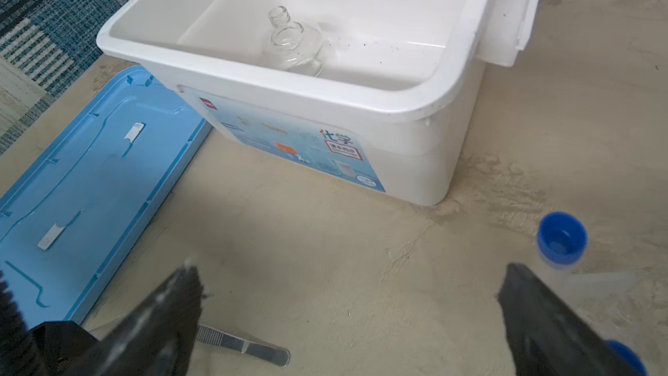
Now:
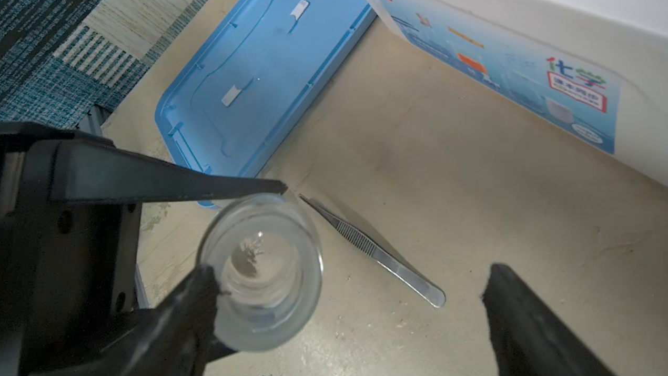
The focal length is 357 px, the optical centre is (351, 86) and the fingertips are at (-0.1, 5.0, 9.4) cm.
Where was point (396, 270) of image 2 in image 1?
[245, 348]
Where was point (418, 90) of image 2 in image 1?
[253, 182]
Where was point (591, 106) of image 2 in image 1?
[355, 158]
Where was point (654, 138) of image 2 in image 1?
[395, 170]
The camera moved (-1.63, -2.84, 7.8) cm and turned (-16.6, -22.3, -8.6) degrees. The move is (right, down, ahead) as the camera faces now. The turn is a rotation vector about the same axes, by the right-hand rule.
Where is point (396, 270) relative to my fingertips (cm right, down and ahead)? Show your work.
Match in image 1: (245, 348)
Lens distortion: small
Without the rotation = (245, 348) rotated by (16.6, 22.3, 8.6) degrees = (368, 200)
Shift in y = 200 - 270 = -70 px
Pixels from centre = 200 - 86 = 114 px
Depth = (focal length * move down - pixels from centre * move ahead) / shift = (357 * (-2.84) - 114 * 7.8) / (-70) = (-1013.88 - 889.2) / (-70) = -1903.08 / (-70) = 27.2 cm
Right of the camera ≈ 3.4 cm
Down from the camera ≈ 13.1 cm
Offset = (right, down, depth) - fingertips = (3.4, 13.1, 27.2) - (-0.1, 5.0, 9.4) = (3.5, 8.1, 17.8) cm
Would the fingertips close on that exact spot? no
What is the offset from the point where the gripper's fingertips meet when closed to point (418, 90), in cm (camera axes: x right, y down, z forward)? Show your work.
Match in image 1: (253, 182)
Lens distortion: small
Without the rotation = (253, 182) rotated by (16.6, 22.3, 8.6) degrees = (391, 70)
Shift in x = 391 - 418 = -27 px
Pixels from centre = 391 - 351 = 40 px
Depth = (focal length * move right - pixels from centre * move ahead) / shift = (357 * (-1.63) - 40 * 7.8) / (-27) = (-581.91 - 312) / (-27) = -893.91 / (-27) = 33.1 cm
Right of the camera = (x - centre x) * depth / focal length = (418 - 351) * 33.1 / 357 = 6.2 cm
Down from the camera = (y - centre y) * depth / focal length = (90 - 86) * 33.1 / 357 = 0.4 cm
Offset = (right, down, depth) - fingertips = (6.2, 0.4, 33.1) - (-0.1, 5.0, 9.4) = (6.3, -4.6, 23.7) cm
Would the fingertips close on that exact spot? no
